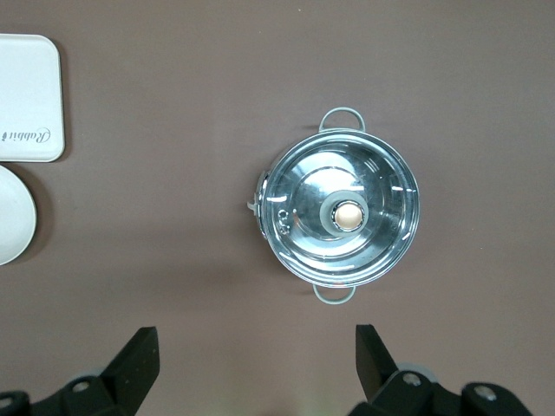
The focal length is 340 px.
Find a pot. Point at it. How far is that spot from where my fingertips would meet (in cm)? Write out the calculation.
Where the fingertips would meet: pixel (257, 331), depth ≈ 16.4 cm
Pot: pixel (336, 205), depth ≈ 46.4 cm
Ahead = object depth − fingertip depth = 46.4 − 16.4 = 30.0 cm
Right of the fingertips ≈ 8.9 cm
Down from the fingertips ≈ -6.5 cm
Distance = √(ahead² + right² + down²) = √(30.0² + 8.9² + (-6.5)²) = 32.0 cm
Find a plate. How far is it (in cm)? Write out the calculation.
Position in the image: (31, 114)
Opposite edges: (32, 35), (32, 161)
Apparent size = 161 − 35 = 126 px
Physical size ≈ 22.1 cm
Depth = focal length × physical size / apparent size = 340 × 22.1 / 126 = 59.6 cm
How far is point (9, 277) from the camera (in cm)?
64.5
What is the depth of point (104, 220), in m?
0.633
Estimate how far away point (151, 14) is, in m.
0.585
